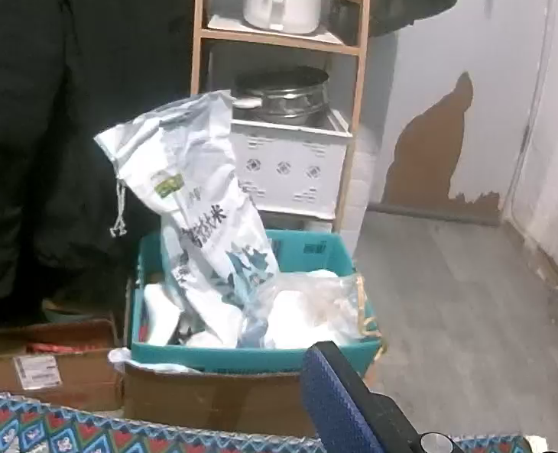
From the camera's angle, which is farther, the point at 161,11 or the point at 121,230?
the point at 161,11

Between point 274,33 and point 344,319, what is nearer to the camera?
point 344,319

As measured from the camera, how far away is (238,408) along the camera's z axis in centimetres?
66.3

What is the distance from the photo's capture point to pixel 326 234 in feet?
2.807

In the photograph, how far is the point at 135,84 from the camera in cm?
65.3

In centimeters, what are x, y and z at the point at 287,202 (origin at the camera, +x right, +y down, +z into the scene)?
(1.5, -4.4, 86.1)

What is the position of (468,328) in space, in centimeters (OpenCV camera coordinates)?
(58.4, 29.1, 131.3)

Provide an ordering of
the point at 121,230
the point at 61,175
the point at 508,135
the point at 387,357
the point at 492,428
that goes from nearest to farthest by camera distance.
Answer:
the point at 121,230 → the point at 61,175 → the point at 492,428 → the point at 387,357 → the point at 508,135

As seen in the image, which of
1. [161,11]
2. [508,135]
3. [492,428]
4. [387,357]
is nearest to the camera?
[161,11]

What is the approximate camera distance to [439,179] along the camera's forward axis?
5.907 ft

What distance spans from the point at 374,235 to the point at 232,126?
3.341 ft

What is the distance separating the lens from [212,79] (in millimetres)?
1004

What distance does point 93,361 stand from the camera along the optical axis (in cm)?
77.8

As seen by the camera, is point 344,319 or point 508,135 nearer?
point 344,319

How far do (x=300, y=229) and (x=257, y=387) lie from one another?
339 mm

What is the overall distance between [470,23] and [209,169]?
4.325 feet

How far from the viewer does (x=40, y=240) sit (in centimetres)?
69.0

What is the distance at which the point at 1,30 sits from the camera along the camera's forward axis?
49.3cm

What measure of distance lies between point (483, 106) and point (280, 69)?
1045 millimetres

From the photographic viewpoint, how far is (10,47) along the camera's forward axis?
0.504 meters

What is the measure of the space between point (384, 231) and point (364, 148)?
1.922 ft

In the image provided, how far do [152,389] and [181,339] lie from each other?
0.277 ft

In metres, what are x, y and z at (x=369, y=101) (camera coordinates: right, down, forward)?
(0.237, -0.303, 1.137)
